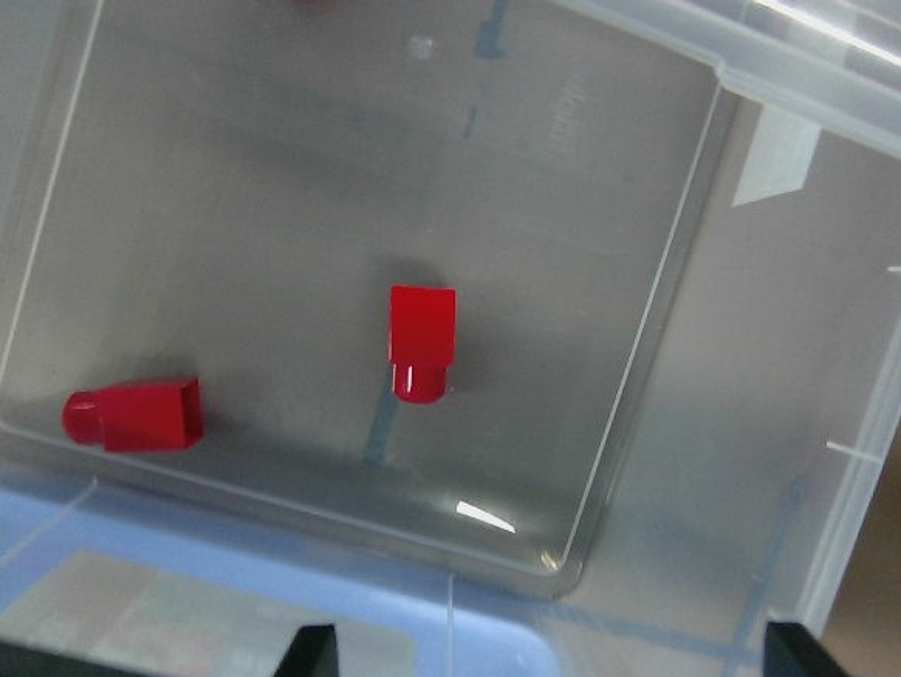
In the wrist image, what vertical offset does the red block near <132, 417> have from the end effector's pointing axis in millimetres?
up by 20 millimeters
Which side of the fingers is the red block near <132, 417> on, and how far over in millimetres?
left by 180 millimeters
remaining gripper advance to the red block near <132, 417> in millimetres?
170 millimeters
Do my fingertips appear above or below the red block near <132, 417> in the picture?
below
